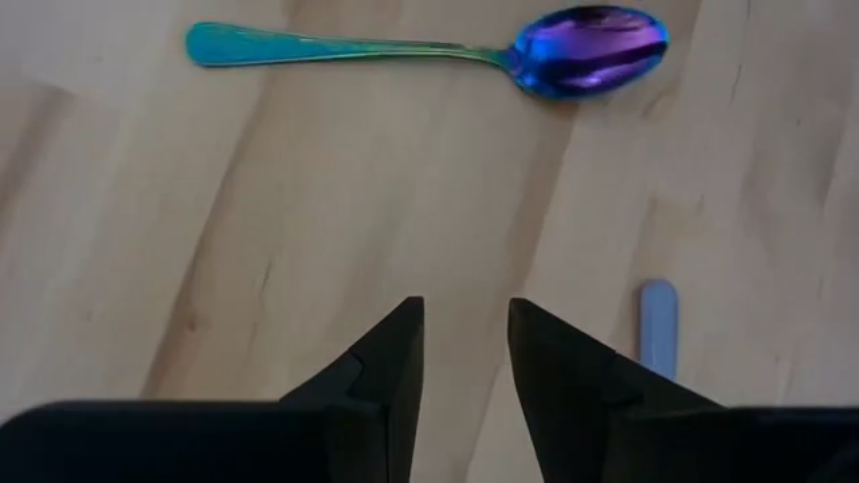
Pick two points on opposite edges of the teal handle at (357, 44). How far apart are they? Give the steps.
True span ≈ 11.6 cm
Opposite edges: (187, 44), (459, 44)
Span in the image = 459 − 187 = 272 px
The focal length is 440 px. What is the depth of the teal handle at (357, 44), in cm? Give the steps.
Distance from the camera = focal length × true span / span in the image = 440 × 11.6 / 272 = 18.8 cm
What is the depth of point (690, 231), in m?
0.206
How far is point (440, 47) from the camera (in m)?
0.195
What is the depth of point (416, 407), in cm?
9.1
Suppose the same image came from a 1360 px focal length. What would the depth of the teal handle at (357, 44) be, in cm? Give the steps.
Distance from the camera = focal length × true span / span in the image = 1360 × 11.6 / 272 = 58.0 cm
